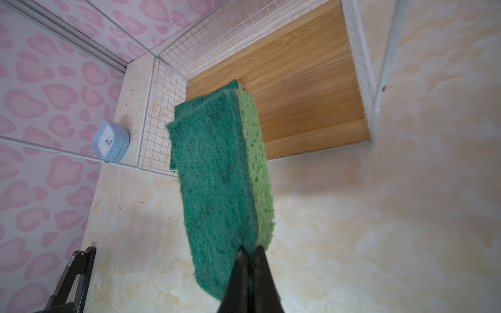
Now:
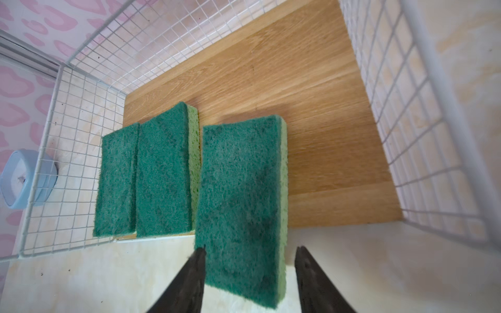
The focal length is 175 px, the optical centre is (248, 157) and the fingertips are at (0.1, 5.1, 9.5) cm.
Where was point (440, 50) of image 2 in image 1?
[403, 43]
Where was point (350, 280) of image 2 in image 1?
[337, 180]
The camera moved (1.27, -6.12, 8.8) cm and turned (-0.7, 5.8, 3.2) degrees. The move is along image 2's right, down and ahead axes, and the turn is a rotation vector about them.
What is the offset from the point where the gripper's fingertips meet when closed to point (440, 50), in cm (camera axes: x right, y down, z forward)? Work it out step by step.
In image 1: (403, 43)
Lens distortion: small
With the camera's turn undone = (403, 43) rotated by (0.7, -5.8, -3.2) degrees = (369, 41)
Disparity in x = 369 - 440 = -71 px
Pixels from centre = 369 - 248 = 121 px
Depth = (focal length * move right - pixels from centre * move ahead) / disparity = (175 * 1.27 - 121 * 8.8) / (-71) = (222.25 - 1064.8) / (-71) = -842.55 / (-71) = 11.9 cm
Right of the camera ~ 13.0 cm
Down from the camera ~ -6.8 cm
From the fingertips = (right, down, depth) - fingertips = (13.0, -6.8, 11.9) - (0.1, 5.1, 9.5) = (12.9, -11.9, 2.4) cm
Between the fingers? no
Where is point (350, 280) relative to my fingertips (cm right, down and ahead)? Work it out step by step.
In image 1: (337, 180)
Lens distortion: small
With the camera's turn undone = (337, 180) rotated by (0.7, -5.8, -3.2) degrees = (317, 173)
Disparity in y = 173 - 280 = -107 px
Pixels from centre = 173 - 157 = 16 px
Depth = (focal length * move down - pixels from centre * move ahead) / disparity = (175 * (-6.12) - 16 * 8.8) / (-107) = (-1071 - 140.8) / (-107) = -1211.8 / (-107) = 11.3 cm
Right of the camera ~ 6.6 cm
Down from the camera ~ 7.4 cm
From the fingertips = (right, down, depth) - fingertips = (6.6, 7.4, 11.3) - (0.1, 5.1, 9.5) = (6.5, 2.3, 1.8) cm
Between the fingers? no
